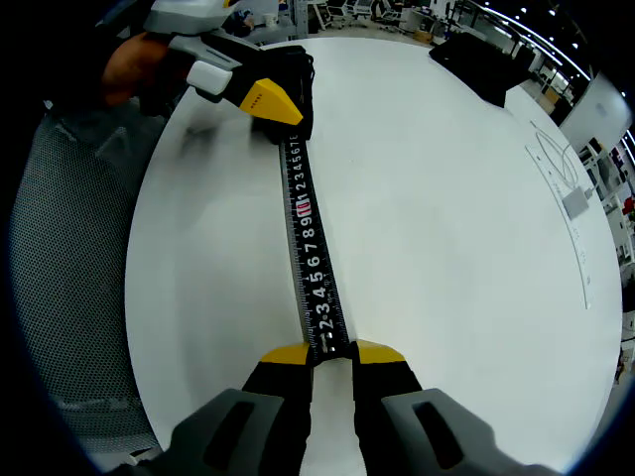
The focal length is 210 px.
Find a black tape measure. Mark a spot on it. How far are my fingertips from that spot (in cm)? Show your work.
Where the fingertips would meet: pixel (332, 340), depth ≈ 12.5 cm
Black tape measure: pixel (316, 288), depth ≈ 12.4 cm
Forward = object depth - fingertip depth = 12.4 - 12.5 = -0.1 cm
Right of the fingertips ≈ -1.0 cm
Down from the fingertips ≈ -3.5 cm
Straight-line distance = √(forward² + right² + down²) = √((-0.1)² + (-1.0)² + (-3.5)²) = 3.6 cm
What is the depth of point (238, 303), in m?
0.134
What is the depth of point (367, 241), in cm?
15.0
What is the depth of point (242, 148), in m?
0.184
